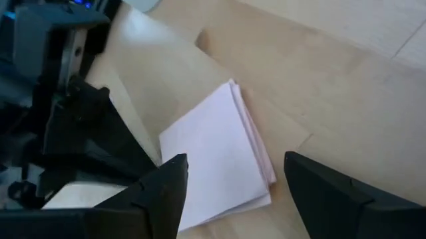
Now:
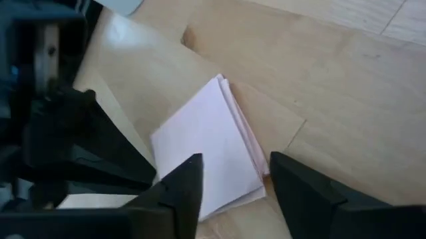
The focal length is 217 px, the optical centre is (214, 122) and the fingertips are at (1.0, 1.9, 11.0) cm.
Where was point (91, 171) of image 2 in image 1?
[98, 166]
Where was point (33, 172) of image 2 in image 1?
[46, 159]
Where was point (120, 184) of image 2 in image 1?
[125, 178]
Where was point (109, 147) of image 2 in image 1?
[116, 145]
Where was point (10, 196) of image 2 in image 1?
[19, 179]
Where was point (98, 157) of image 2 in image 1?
[106, 152]
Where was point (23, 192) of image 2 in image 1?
[32, 177]
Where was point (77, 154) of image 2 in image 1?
[89, 148]
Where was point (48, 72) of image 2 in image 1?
[72, 69]
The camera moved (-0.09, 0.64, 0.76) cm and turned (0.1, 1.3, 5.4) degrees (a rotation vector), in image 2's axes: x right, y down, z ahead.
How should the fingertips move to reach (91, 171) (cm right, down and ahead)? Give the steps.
In image 1: (98, 166)
Lens distortion: small
Without the rotation = (98, 166) rotated by (-0.1, -1.3, -5.4) degrees = (96, 178)
Parallax in y = 178 − 171 = 7 px, too small to triangulate
Estimated depth ≈ 12.5 cm
Right of the camera = (x − centre x) × depth ÷ focal length = (91 − 214) × 12.5 ÷ 217 = -7.1 cm
Down from the camera = (y − centre y) × depth ÷ focal length = (171 − 122) × 12.5 ÷ 217 = 2.8 cm
Offset = (right, down, depth) − fingertips = (-7.1, 2.8, 12.5) − (1.0, 1.9, 11.0) = (-8.1, 0.9, 1.5) cm
Between the fingers? no
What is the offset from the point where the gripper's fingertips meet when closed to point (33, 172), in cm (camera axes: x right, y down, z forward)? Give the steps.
In image 1: (46, 159)
Lens distortion: small
Without the rotation = (46, 159) rotated by (-0.1, -1.3, -5.4) degrees = (42, 176)
Parallax in x = 42 − 33 = 9 px, too small to triangulate
Estimated depth ≈ 11.8 cm
Right of the camera ≈ -10.0 cm
Down from the camera ≈ 2.8 cm
Offset = (right, down, depth) − fingertips = (-10.0, 2.8, 11.8) − (1.0, 1.9, 11.0) = (-11.0, 0.9, 0.8) cm
Between the fingers? no
